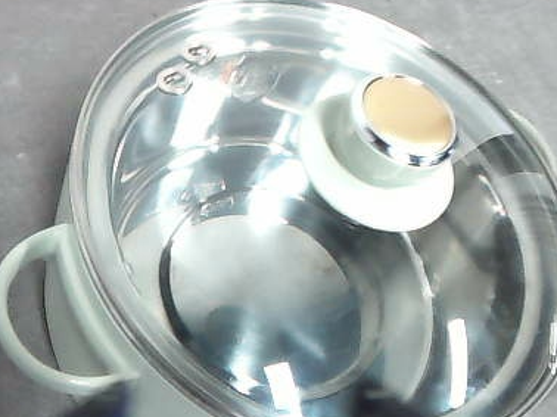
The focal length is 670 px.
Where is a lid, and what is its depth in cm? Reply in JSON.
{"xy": [268, 301], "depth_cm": 39.4}
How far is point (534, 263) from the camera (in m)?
0.334
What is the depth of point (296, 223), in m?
0.418
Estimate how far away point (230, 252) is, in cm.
40.1
